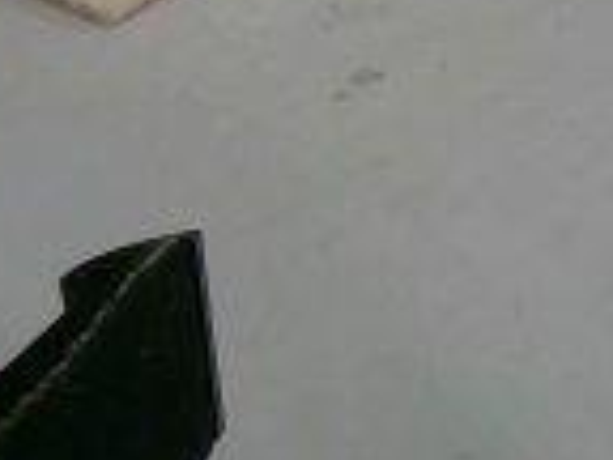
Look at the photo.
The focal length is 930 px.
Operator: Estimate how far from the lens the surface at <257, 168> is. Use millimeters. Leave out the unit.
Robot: 229
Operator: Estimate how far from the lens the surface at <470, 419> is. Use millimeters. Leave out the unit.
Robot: 173
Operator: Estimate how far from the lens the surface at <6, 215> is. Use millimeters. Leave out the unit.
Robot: 228
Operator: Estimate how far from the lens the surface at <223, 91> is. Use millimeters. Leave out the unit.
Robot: 251
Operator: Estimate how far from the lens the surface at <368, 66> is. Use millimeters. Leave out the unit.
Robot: 253
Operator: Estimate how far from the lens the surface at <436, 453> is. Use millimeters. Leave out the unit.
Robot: 169
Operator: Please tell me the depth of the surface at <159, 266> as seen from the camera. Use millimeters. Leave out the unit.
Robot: 95
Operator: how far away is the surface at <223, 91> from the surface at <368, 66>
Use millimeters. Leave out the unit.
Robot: 39
